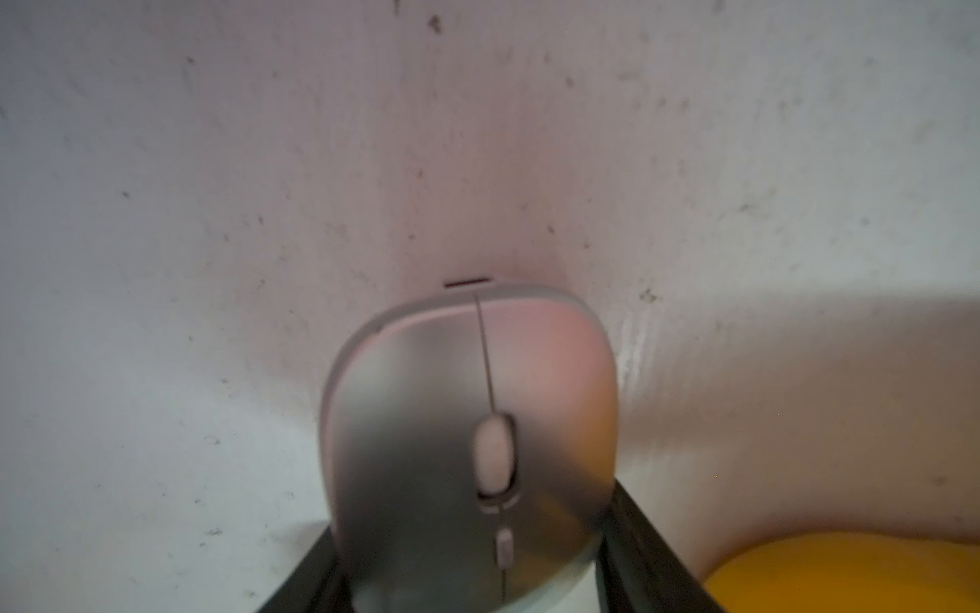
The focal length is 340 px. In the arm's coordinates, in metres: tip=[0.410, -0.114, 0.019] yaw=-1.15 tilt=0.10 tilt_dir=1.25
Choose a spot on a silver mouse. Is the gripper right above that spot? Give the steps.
Silver mouse: at (505, 512)
Going straight down, the gripper lands at: (492, 495)
Error right in the image ~ 0.005 m
Error up in the image ~ 0.020 m, ignoring height (the point only appears below the landing spot because of the viewpoint)
Image right, in the arm's axes = (cos(yaw), sin(yaw)) = (cos(-1.15), sin(-1.15)) = (0.408, -0.913)
Image up, in the arm's axes = (-sin(yaw), cos(yaw)) = (0.913, 0.408)
Move = error right * image right + error up * image up = 0.005 * (0.408, -0.913) + 0.020 * (0.913, 0.408) = (0.020, 0.004) m
New position = tip + move = (0.410, -0.114) + (0.020, 0.004) = (0.430, -0.110) m
Length of the move = sqrt(0.020**2 + 0.004**2) = 0.02040 m
Lined up (within 0.02 m)? 0.02040 >= 0.02, so no
